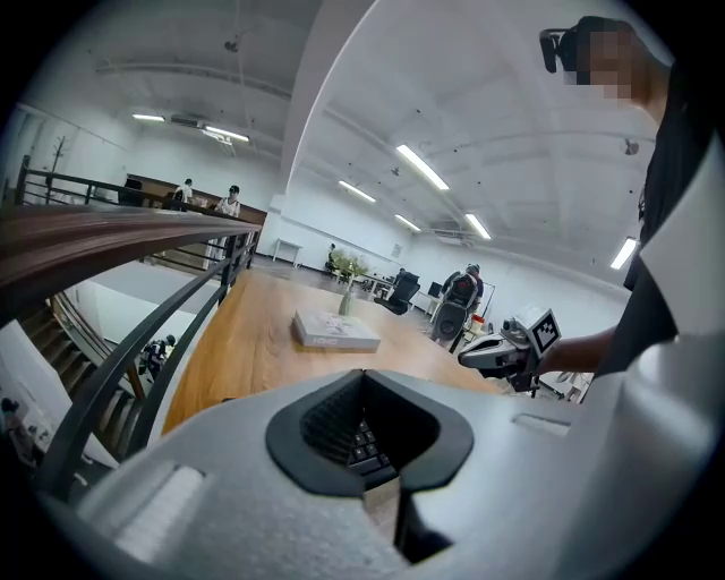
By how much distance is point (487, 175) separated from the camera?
2595 mm

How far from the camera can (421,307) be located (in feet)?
19.434

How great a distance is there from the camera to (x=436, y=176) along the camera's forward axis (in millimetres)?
2437

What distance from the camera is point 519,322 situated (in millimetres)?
265

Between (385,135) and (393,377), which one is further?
(385,135)

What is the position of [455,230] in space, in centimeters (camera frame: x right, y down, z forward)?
(314.0, -190.7, 509.6)

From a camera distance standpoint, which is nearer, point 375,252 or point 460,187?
point 460,187

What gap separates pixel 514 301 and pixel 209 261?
675.1 centimetres

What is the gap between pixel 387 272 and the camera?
6.257 metres

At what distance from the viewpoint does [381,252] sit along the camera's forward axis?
6294 mm

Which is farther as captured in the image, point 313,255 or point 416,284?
point 313,255

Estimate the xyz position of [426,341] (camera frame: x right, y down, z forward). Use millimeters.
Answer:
(349, 289, 859)

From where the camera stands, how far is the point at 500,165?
220.7 cm

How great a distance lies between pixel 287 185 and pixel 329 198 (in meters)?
1.884

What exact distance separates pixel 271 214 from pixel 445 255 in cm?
603.8

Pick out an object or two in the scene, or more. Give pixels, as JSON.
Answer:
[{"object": "keyboard", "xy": [365, 442]}]

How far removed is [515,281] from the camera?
3882 mm

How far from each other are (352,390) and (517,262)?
6.070 m
